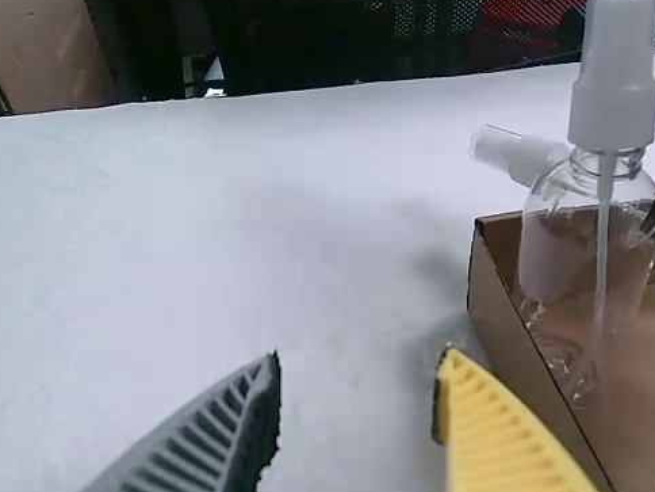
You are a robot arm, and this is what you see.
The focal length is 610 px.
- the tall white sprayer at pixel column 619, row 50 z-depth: 16.0 cm
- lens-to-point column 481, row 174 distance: 37.0 cm
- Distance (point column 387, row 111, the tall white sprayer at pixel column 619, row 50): 28.7 cm
